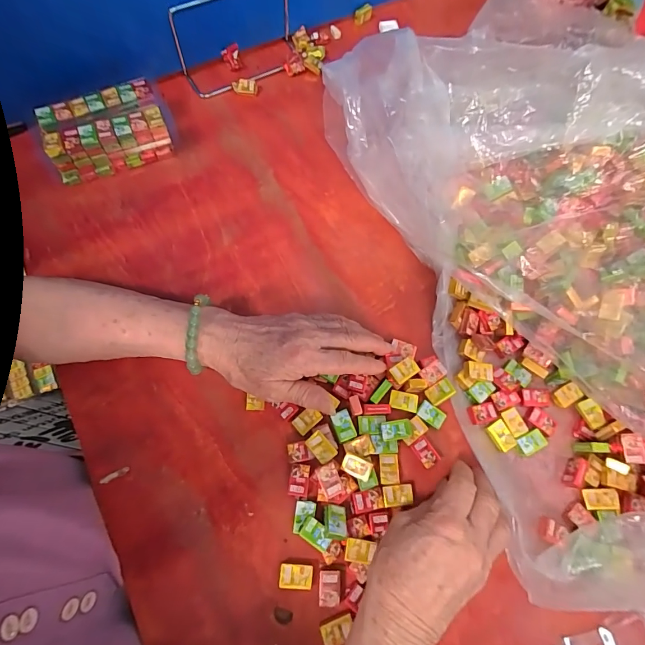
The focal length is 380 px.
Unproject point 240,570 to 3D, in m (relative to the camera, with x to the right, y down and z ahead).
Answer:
(-0.066, 0.200, 0.308)

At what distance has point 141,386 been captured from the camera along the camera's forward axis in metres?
0.353

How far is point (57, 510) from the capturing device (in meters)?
0.275

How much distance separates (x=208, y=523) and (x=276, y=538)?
0.058 metres

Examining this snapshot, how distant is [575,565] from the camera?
29.5 centimetres

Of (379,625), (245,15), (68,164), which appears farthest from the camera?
(245,15)

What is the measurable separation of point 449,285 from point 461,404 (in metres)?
0.114

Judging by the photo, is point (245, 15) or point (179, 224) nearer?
point (179, 224)

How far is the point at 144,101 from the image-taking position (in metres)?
0.420

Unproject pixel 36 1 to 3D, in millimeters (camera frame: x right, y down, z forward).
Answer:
(-297, -333, 397)

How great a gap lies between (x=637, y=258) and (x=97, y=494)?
519mm

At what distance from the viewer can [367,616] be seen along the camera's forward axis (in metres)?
0.258

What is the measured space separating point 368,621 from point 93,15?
622 mm

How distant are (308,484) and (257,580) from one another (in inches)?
3.20

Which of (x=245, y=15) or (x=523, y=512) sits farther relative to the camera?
(x=245, y=15)

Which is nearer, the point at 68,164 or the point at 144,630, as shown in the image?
the point at 144,630

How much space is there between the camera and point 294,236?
0.418m

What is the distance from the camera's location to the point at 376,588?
0.872ft

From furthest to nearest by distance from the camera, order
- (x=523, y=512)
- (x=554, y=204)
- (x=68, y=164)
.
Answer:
(x=68, y=164), (x=554, y=204), (x=523, y=512)

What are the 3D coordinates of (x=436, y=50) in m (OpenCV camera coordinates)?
(0.097, -0.232, 0.326)

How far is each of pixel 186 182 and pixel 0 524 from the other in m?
0.353

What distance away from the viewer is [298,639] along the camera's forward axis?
0.962 feet

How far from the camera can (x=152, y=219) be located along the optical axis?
0.416m
